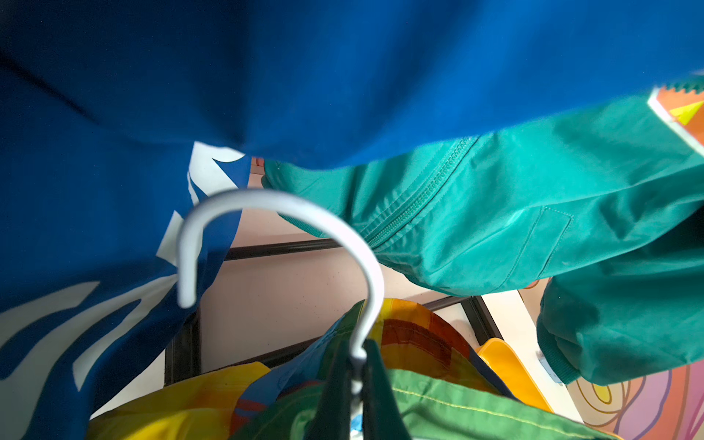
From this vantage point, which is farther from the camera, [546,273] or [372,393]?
[546,273]

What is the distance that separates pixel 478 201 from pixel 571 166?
0.200 feet

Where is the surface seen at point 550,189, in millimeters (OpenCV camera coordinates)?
(140, -19, 174)

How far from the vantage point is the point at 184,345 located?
0.989 feet

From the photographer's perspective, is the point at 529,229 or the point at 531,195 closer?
the point at 531,195

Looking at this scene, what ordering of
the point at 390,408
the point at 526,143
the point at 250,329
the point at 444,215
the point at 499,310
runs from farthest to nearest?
1. the point at 499,310
2. the point at 250,329
3. the point at 444,215
4. the point at 526,143
5. the point at 390,408

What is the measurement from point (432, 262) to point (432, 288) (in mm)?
53

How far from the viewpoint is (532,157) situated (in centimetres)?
17.1

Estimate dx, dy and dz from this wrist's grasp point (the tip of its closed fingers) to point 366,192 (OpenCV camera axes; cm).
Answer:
(1.1, -7.0, 12.0)

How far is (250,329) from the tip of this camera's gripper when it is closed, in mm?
334

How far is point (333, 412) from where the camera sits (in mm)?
62

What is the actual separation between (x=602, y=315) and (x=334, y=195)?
0.835ft

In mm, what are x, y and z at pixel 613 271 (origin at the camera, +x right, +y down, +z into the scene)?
(222, 43, 209)

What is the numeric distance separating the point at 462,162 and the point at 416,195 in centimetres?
4.0

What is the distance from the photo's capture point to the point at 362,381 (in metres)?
0.073

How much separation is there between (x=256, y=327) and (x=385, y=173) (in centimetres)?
31.3

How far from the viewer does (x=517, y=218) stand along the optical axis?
0.661 feet

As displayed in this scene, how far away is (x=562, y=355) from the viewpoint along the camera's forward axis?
0.254 m

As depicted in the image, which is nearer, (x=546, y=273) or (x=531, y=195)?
(x=531, y=195)

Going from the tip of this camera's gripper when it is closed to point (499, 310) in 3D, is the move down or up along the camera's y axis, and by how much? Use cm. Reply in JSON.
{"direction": "down", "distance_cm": 17.2}

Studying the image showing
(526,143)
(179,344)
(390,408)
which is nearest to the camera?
(390,408)

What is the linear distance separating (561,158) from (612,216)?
0.062 m

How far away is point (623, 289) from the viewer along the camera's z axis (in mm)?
208

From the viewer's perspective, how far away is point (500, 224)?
0.194m

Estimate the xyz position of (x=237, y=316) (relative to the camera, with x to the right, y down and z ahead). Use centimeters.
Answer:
(-17.5, 14.1, 37.2)

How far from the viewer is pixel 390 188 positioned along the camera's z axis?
0.197 metres

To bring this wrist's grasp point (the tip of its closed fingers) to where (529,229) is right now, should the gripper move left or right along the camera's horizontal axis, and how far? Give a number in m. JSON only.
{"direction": "right", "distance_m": 0.145}
